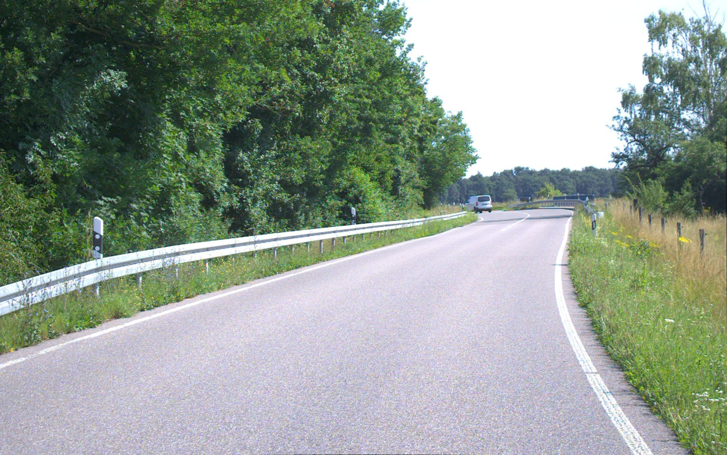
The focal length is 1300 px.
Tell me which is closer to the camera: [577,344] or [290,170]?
[577,344]

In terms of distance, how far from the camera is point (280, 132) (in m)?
36.7

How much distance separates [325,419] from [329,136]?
35.1 metres

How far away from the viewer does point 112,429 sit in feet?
28.0

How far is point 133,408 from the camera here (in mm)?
9383

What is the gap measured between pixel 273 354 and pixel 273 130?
79.9 ft

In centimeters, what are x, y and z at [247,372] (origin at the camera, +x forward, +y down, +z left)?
(1129, 130, 99)

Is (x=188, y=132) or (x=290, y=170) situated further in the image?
(x=290, y=170)

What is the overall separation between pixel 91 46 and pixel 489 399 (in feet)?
58.7

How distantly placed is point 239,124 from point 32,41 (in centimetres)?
1075

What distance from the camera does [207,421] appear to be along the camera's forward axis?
8.84 meters

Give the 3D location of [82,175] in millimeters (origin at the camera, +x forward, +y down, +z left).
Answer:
(21826, -790, 4690)

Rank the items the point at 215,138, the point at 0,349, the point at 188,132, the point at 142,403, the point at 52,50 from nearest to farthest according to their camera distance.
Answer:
the point at 142,403
the point at 0,349
the point at 52,50
the point at 188,132
the point at 215,138

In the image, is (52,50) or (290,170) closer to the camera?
(52,50)

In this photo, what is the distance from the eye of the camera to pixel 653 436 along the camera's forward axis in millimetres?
8467

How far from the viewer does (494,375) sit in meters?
11.3

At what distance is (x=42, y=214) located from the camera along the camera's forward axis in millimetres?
20529

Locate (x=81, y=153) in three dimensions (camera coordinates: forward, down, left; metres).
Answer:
(21.72, -1.16, 4.67)

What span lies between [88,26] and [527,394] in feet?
43.1

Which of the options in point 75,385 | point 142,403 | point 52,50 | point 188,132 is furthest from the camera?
point 188,132

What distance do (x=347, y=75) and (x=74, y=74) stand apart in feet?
55.3

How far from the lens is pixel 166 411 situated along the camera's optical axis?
30.5 ft

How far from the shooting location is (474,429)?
8612 mm
